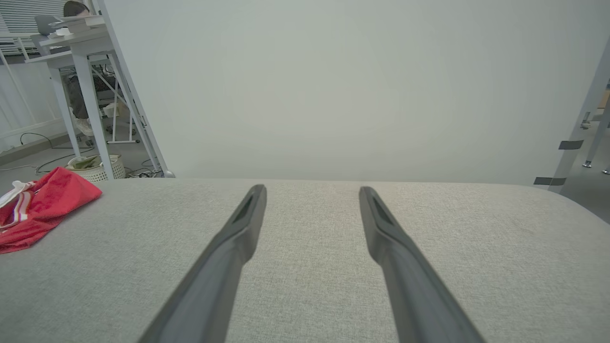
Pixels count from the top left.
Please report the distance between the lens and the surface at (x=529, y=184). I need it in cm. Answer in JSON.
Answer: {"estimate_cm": 54.3}
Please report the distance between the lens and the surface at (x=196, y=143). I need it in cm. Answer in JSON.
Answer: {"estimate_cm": 77.7}
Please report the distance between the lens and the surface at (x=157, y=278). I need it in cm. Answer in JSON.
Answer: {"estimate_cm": 27.3}
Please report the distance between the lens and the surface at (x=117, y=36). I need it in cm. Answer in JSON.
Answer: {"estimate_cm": 66.7}
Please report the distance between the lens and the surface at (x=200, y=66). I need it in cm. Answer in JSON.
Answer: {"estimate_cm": 64.1}
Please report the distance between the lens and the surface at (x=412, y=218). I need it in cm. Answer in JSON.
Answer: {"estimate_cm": 33.5}
